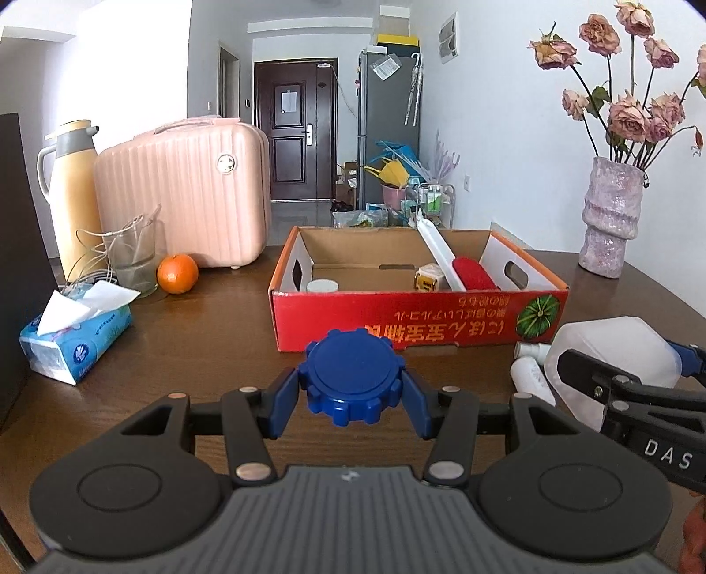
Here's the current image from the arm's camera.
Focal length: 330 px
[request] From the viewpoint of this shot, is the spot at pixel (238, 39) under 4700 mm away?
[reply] yes
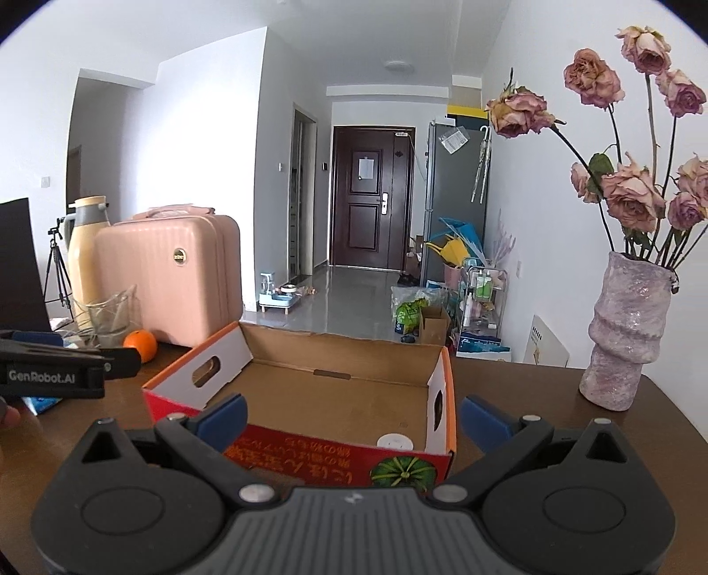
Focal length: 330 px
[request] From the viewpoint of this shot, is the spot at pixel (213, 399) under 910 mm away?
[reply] yes
